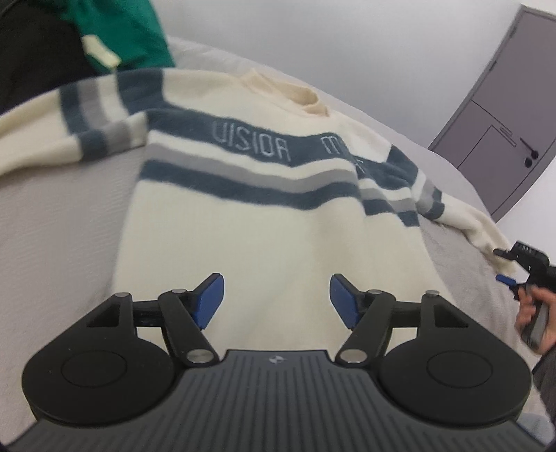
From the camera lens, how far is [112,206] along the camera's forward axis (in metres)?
0.243

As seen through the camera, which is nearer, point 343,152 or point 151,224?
point 151,224

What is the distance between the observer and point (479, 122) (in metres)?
1.341

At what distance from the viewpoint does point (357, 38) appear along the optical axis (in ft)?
4.228

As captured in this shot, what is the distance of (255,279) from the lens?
278 mm

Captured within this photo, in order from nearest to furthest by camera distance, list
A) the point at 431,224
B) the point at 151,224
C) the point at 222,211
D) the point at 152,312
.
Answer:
the point at 152,312 → the point at 151,224 → the point at 222,211 → the point at 431,224

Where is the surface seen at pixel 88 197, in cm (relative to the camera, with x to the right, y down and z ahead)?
(-22.0, -3.0, 23.4)

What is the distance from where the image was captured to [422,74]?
1.391m

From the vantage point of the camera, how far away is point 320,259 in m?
0.331

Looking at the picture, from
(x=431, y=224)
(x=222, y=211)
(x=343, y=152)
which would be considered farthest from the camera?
(x=431, y=224)

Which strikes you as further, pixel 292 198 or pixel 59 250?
pixel 292 198

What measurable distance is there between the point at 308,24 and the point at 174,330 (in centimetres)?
174.1

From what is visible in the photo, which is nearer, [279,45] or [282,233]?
[282,233]

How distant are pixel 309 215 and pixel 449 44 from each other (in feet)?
6.009

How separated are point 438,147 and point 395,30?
96.1 cm

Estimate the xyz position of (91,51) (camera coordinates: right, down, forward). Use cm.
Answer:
(-29.0, -26.2, 24.7)

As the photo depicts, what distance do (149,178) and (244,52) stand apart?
1.558 m

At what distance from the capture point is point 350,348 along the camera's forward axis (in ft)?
0.216

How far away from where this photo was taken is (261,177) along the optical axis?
0.365 metres

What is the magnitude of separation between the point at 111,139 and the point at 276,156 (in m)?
0.251

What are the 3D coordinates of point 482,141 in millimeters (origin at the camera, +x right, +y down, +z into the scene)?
(1342, -552, 1309)

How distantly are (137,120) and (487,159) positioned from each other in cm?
180.1

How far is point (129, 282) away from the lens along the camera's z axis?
0.210 metres
